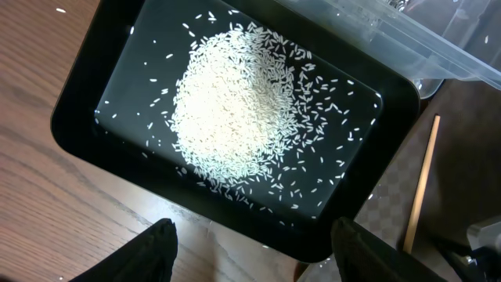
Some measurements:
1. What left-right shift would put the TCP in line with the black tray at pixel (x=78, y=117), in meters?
0.157 to the left
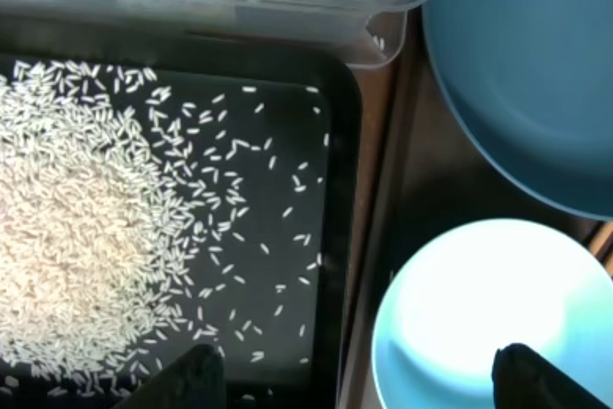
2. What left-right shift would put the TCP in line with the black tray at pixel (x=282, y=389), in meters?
0.039 to the left
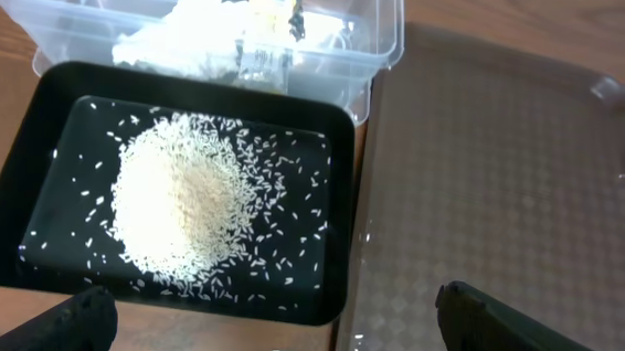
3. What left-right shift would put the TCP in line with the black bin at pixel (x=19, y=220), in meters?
0.205 to the left
